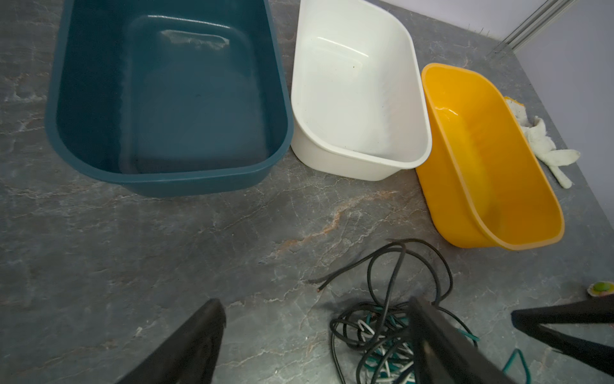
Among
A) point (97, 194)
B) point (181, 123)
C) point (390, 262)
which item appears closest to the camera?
point (97, 194)

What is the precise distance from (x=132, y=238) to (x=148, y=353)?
0.276ft

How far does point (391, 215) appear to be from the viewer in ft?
0.895

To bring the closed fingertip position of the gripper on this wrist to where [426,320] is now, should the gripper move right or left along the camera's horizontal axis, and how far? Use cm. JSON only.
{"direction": "right", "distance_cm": 4.3}

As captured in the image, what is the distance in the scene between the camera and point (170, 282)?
0.181 meters

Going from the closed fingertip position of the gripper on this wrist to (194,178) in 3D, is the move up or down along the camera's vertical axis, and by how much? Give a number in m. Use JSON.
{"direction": "up", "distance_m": 0.058}

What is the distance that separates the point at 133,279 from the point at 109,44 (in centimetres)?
20.8

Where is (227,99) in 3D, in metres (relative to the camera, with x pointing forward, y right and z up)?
(0.253, -0.098, 0.098)

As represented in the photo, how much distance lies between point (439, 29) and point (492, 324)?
0.551m

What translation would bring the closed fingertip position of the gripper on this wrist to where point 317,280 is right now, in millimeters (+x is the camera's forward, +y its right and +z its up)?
(124, 8, -35)

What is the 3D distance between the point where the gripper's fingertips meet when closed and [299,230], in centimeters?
13.7

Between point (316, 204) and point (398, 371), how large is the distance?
0.160 m

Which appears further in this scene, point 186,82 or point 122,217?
point 186,82

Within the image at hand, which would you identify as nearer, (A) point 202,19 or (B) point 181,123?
(B) point 181,123

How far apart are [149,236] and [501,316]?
1.328 ft

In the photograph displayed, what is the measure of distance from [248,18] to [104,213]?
255mm

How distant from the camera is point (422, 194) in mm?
301

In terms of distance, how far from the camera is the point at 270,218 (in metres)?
0.225

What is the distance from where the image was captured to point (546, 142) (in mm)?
426

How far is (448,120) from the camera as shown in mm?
375

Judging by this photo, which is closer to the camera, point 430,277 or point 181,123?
point 181,123

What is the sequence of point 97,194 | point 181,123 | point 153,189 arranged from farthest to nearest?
point 181,123 → point 97,194 → point 153,189

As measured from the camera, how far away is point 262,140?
0.807ft

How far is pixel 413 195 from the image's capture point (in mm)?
295

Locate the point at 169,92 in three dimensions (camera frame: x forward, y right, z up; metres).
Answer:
(0.235, -0.154, 0.098)

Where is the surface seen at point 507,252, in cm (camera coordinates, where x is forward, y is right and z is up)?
(31.3, 28.4, -8.5)

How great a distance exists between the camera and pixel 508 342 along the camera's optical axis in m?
0.261
